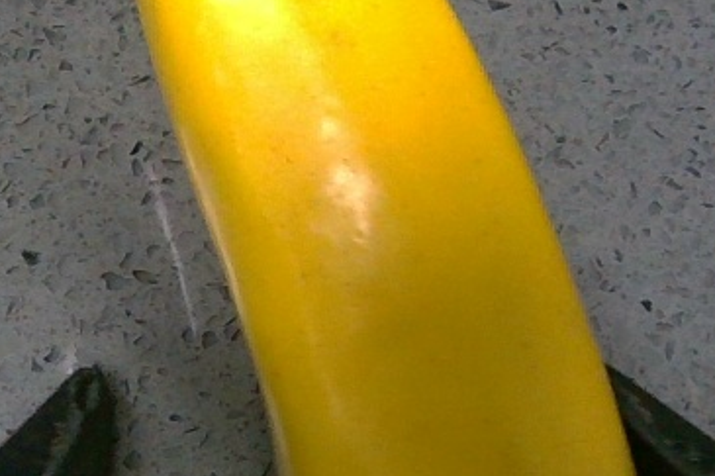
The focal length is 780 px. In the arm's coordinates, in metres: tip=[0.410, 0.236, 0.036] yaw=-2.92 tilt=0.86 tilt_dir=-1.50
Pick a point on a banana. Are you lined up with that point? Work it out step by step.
Banana: at (341, 122)
Going straight down, the gripper lands at: (304, 384)
Error right in the picture ≈ -0.004 m
Error up in the picture ≈ 0.021 m
Picture right, in the arm's axes = (cos(yaw), sin(yaw)) = (cos(-2.92), sin(-2.92)) = (-0.976, -0.220)
Picture up, in the arm's axes = (-sin(yaw), cos(yaw)) = (0.220, -0.976)
Move = error right × picture right + error up × picture up = -0.004 × (-0.976, -0.220) + 0.021 × (0.220, -0.976) = (0.009, -0.020) m
Target = tip + move = (0.410, 0.236) + (0.009, -0.020) = (0.419, 0.216) m
Length of the move = √(0.009² + (-0.020)²) = 0.022 m
Lined up (within 0.02 m)? 0.022 ≥ 0.02, so no
